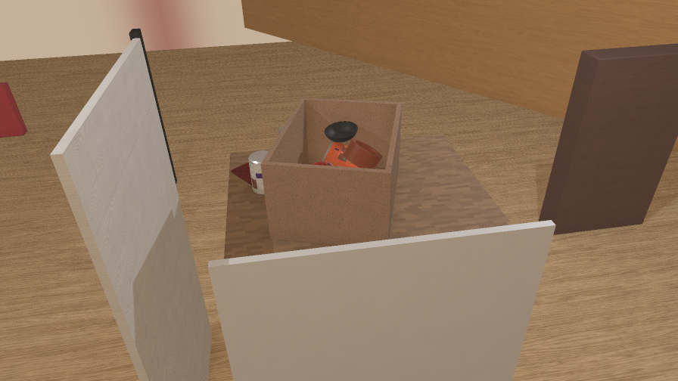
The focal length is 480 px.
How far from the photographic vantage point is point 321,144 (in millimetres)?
1501

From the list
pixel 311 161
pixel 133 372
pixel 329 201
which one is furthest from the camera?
pixel 133 372

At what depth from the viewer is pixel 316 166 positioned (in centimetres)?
109.7

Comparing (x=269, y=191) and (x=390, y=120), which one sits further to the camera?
(x=390, y=120)

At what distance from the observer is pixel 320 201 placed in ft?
3.746

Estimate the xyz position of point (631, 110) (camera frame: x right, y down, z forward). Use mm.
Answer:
(1351, -369, 2229)

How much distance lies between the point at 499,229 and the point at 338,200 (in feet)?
1.209

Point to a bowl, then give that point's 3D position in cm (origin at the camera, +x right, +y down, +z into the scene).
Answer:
(341, 131), at (0.8, -17.4, 142.9)

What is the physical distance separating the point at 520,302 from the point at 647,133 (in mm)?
1608

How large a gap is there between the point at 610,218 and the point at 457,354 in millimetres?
1753

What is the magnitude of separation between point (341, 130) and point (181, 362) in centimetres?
86.5

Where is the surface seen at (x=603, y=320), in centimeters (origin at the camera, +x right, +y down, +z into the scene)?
(114.5, 56.5, 208.9)

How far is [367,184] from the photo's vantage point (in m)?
1.094

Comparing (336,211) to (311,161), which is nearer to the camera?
(336,211)

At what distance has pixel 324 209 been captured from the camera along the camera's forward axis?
3.779 feet

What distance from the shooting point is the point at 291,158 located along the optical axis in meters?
1.331

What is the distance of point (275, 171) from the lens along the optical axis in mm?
1117

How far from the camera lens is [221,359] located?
1965 mm
